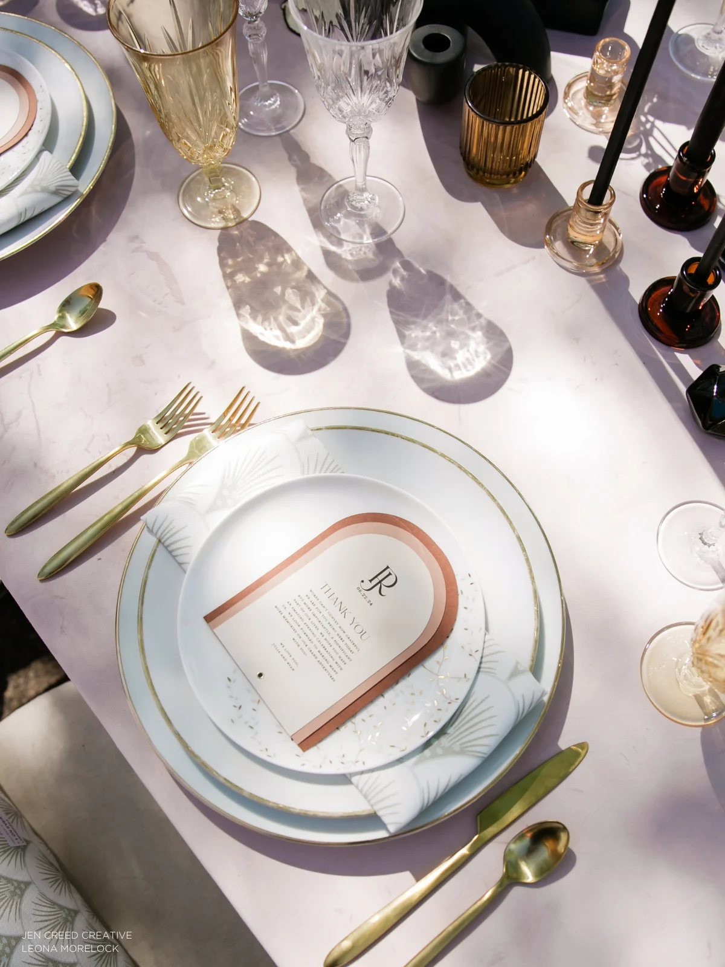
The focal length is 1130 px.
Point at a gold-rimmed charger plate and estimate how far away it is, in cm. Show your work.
Pixel: (357, 816)
Endpoints: (183, 781), (528, 510)
Size in pixels = sqrt((528 - 183)^2 + (781 - 510)^2) = 439 px
Physical size: about 28.5 cm
Depth = focal length * physical size / size in pixels = 1130 * 28.5 / 439 = 73.4 cm
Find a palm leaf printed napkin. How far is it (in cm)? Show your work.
Pixel: (495, 663)
Endpoints: (217, 452), (475, 768)
Size in pixels = sqrt((475 - 217)^2 + (768 - 452)^2) = 408 px
Physical size: about 25.8 cm
Depth = focal length * physical size / size in pixels = 1130 * 25.8 / 408 = 71.5 cm
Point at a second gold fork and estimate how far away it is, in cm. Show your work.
Pixel: (140, 441)
Endpoints: (5, 532), (200, 396)
Size in pixels = sqrt((200 - 5)^2 + (532 - 396)^2) = 238 px
Physical size: about 17.6 cm
Depth = focal length * physical size / size in pixels = 1130 * 17.6 / 238 = 83.6 cm
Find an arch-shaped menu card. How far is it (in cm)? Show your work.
Pixel: (341, 621)
Endpoints: (254, 685), (439, 547)
Size in pixels = sqrt((439 - 254)^2 + (685 - 547)^2) = 231 px
Physical size: about 15.0 cm
Depth = focal length * physical size / size in pixels = 1130 * 15.0 / 231 = 73.4 cm
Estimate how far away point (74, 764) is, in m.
0.96
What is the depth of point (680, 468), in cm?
82.0
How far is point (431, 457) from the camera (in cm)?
78.6
